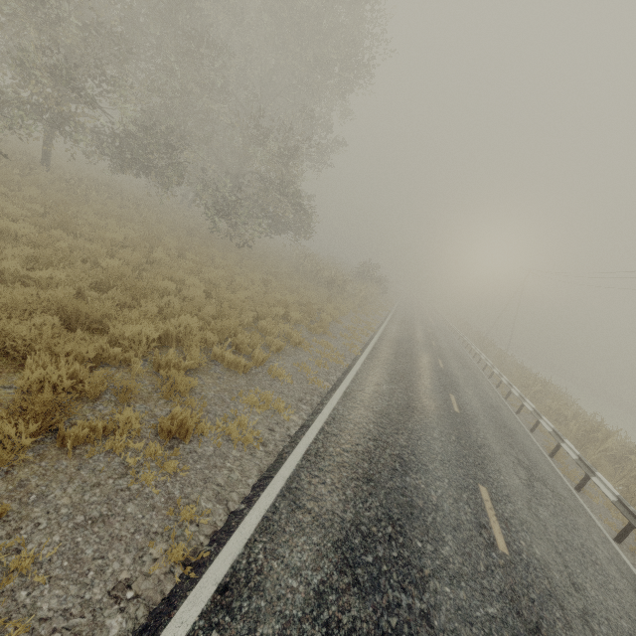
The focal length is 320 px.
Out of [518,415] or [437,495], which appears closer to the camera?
[437,495]

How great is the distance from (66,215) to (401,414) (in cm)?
1180

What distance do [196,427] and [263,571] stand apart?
7.62 ft

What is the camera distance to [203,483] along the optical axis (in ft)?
13.6

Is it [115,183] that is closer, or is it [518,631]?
[518,631]

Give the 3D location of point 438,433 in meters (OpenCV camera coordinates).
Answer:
(3.18, 3.05, 8.37)

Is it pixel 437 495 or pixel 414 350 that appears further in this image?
pixel 414 350

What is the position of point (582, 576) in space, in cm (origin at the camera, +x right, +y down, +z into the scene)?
(465, 454, 558)

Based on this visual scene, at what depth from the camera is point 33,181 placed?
12.6m

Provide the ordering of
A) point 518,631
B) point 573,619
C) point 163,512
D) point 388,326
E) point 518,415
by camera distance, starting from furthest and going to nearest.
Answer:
1. point 388,326
2. point 518,415
3. point 573,619
4. point 518,631
5. point 163,512

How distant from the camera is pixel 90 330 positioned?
5926 millimetres

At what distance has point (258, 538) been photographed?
3.62 meters

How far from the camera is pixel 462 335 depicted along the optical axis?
33.2 meters

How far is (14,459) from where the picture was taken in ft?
11.0

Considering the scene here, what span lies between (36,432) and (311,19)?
21571 millimetres

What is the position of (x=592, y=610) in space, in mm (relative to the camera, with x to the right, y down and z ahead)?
(4226, 4501, 4891)

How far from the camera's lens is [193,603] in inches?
110

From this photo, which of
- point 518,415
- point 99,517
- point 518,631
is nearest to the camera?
point 99,517

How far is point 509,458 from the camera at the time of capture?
907cm

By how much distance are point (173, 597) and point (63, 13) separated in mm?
18634
